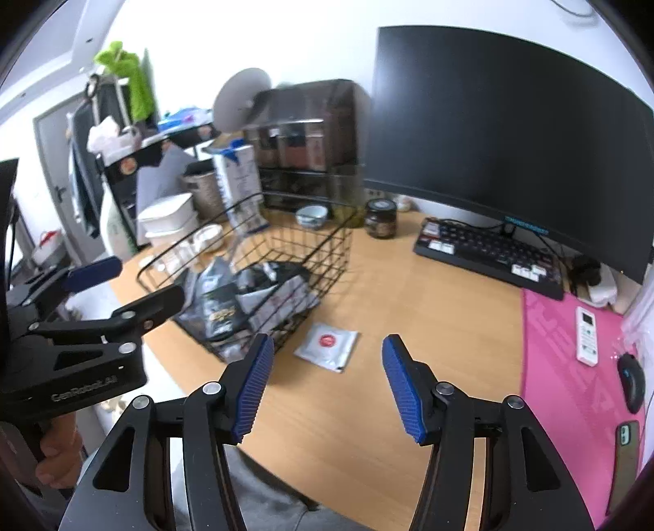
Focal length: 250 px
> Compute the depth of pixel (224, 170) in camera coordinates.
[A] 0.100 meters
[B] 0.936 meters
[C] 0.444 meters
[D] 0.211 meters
[C]
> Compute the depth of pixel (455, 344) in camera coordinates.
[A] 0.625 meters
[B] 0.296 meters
[B]
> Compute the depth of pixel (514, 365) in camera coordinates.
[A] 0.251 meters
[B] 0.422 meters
[A]
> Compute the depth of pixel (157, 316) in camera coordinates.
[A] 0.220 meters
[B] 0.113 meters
[B]
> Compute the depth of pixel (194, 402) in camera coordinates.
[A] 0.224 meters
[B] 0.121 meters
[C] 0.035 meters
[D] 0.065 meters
[D]
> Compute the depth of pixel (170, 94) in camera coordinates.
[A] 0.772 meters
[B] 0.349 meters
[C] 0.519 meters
[A]
